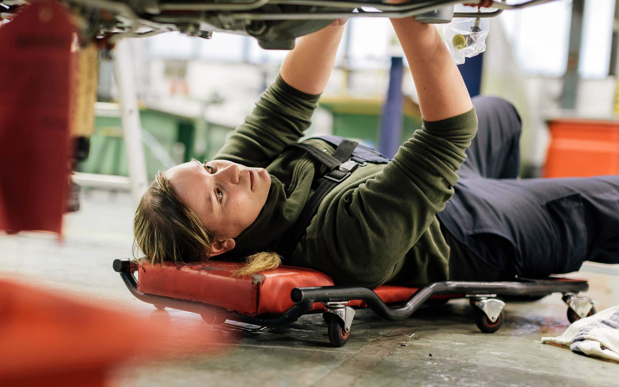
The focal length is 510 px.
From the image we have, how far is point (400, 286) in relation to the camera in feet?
4.22

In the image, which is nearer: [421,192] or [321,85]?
[421,192]

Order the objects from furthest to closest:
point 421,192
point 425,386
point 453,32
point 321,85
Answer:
point 321,85, point 453,32, point 421,192, point 425,386

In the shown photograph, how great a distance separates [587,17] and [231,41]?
502cm

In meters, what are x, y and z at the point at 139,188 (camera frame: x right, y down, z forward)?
(-0.86, -0.03, 2.60)

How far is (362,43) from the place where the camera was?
7.62m

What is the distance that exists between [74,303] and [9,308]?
0.73 ft

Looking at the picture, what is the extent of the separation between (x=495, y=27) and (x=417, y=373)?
11.9 feet

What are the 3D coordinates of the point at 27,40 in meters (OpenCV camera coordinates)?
(-0.39, -0.21, 0.72)

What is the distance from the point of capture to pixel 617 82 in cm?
504

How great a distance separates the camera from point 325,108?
22.9 ft

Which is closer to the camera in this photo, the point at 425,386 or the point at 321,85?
the point at 425,386

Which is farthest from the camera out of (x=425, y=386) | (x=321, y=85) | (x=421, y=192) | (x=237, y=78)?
(x=237, y=78)

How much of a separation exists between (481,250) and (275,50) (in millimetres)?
816

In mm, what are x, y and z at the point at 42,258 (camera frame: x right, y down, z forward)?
(-1024, 250, 1968)

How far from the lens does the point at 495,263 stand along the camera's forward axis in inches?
55.9

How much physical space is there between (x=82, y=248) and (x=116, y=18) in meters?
1.77

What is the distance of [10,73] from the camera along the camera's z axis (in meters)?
0.71

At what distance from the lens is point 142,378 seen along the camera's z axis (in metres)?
0.82

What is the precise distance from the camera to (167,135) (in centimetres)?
629

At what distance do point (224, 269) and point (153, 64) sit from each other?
7.66 metres

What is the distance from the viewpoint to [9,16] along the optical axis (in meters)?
0.89
